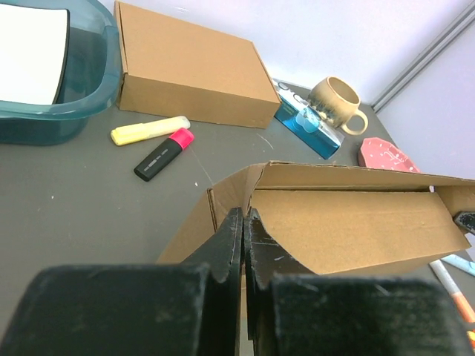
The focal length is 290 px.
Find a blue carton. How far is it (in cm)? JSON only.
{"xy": [295, 114], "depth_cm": 56.7}
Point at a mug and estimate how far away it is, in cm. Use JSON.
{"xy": [334, 99], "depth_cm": 56.6}
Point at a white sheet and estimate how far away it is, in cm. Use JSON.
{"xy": [33, 33], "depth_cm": 36.2}
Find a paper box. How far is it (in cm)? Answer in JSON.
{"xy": [350, 220], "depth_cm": 22.7}
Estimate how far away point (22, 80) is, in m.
0.315
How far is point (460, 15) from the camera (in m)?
0.686
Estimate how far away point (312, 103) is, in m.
0.597
